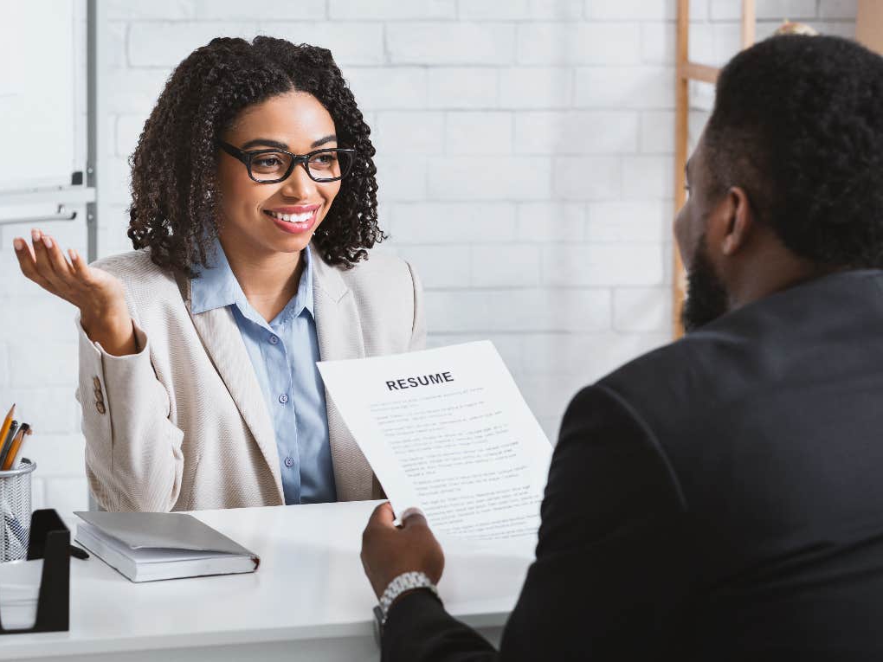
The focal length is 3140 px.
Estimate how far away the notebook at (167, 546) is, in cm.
351.2
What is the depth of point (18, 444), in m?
3.538
